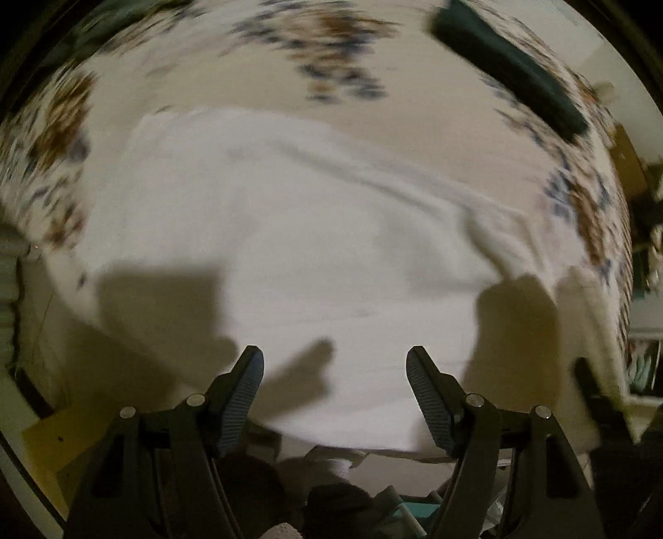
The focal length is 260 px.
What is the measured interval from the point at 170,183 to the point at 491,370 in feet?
1.142

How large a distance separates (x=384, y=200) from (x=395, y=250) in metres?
0.043

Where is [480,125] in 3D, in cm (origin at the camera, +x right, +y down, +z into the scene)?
(16.4, -17.5, 21.0)

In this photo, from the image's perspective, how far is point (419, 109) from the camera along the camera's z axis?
205 millimetres

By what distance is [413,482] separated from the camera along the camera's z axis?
2.093ft

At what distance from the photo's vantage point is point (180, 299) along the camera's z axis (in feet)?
0.587

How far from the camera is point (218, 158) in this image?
0.194 meters

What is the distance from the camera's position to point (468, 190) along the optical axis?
20.2 centimetres

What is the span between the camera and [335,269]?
0.196m

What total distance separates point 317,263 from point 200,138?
0.570ft

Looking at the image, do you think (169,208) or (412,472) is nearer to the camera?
(169,208)

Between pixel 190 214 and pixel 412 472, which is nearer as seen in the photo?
pixel 190 214

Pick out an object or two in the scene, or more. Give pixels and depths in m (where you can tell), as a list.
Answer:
- floral blanket (340, 71)
- white pants (290, 249): 0.194 m
- dark green garment (510, 71)

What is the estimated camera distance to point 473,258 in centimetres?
20.8

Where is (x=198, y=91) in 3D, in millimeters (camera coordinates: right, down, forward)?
(-163, -229, 208)

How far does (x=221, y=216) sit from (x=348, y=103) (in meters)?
0.163

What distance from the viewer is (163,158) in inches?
7.44

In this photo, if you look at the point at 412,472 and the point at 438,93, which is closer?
the point at 438,93
